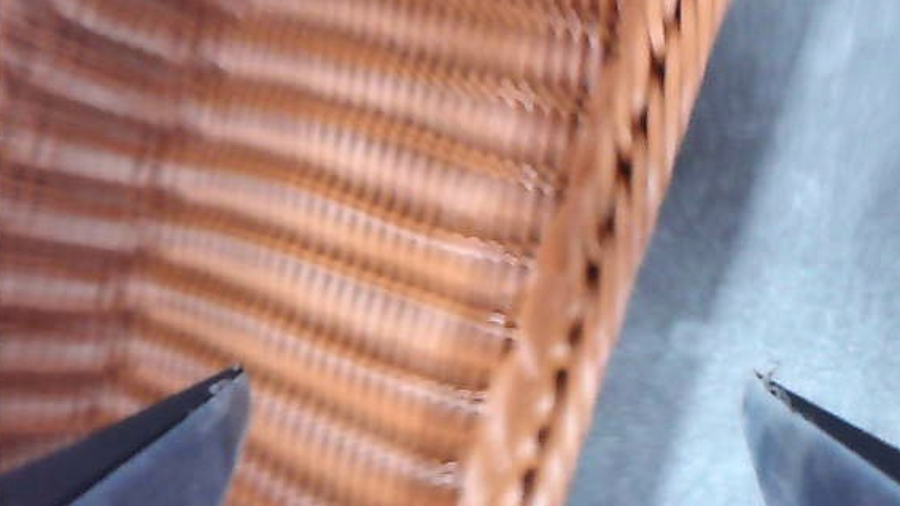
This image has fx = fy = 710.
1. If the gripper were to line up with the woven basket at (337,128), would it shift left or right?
left
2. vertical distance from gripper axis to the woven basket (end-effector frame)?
up 2.6 centimetres
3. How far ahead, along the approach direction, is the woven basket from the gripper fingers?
10.9 centimetres
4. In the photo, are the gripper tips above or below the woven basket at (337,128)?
below
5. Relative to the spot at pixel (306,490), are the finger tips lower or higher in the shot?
higher
